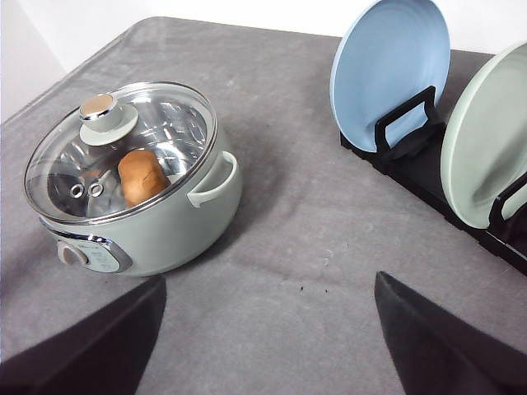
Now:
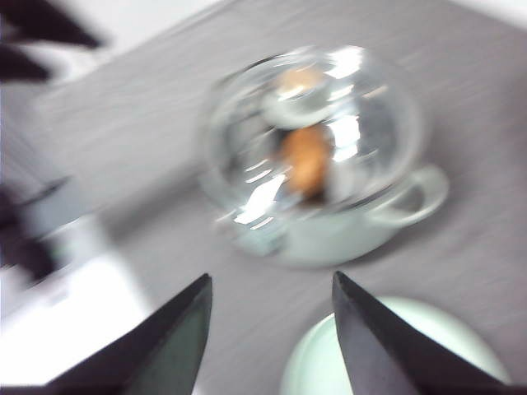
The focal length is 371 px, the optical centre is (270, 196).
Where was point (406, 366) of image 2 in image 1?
on the gripper
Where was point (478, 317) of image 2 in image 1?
[312, 260]
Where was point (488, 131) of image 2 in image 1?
[295, 121]
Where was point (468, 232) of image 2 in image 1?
[293, 199]
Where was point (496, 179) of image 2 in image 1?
[307, 154]
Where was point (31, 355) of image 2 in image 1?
out of view
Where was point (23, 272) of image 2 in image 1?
out of view
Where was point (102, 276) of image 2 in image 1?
out of view
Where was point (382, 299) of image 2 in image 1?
[235, 275]
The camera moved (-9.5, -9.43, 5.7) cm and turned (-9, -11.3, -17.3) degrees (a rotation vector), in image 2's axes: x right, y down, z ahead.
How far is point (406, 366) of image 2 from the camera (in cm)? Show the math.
In image 1: it moves with the camera, so can't triangulate
Depth by eye ≈ 7.3 cm
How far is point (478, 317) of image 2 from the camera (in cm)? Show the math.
In image 1: (312, 260)
Lens distortion: small
With the camera's turn undone = (312, 260) rotated by (9, 11.3, 17.3) degrees = (373, 224)
Shift in x = 373 − 478 = -105 px
Pixels from centre = 373 − 270 = 103 px
Depth = (focal length × move right − pixels from centre × move ahead) / shift = (371 × (-9.5) − 103 × 5.7) / (-105) = (-3524.5 − 587.1) / (-105) = -4111.6 / (-105) = 39.2 cm
